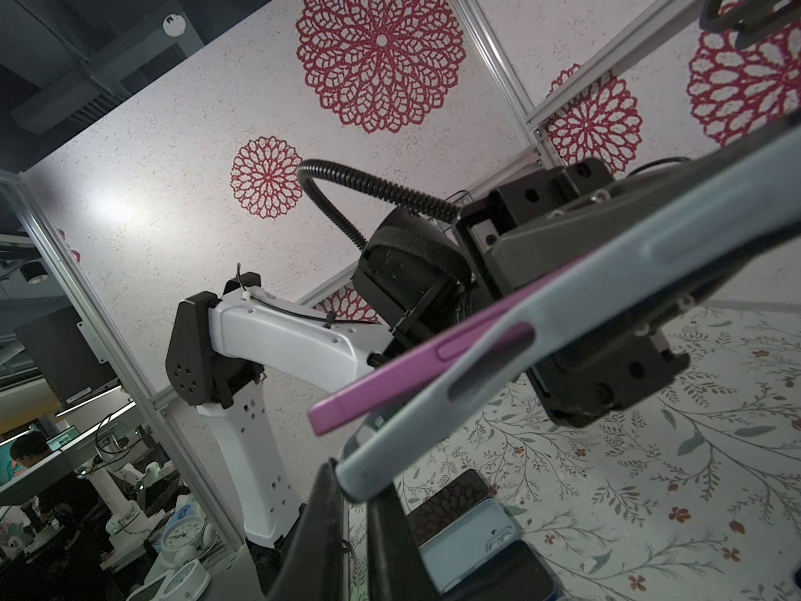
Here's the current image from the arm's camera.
To move the pale blue phone case at 556,312 away from the middle of the image, do I slide it right or left?
(A) left
(B) right
Answer: (B) right
If you swept your gaze across the photo from one side edge to the other, which edge, left or right, should you start from to reach the pale blue phone case at 556,312 as early as possible?
(A) left
(B) right
Answer: (B) right
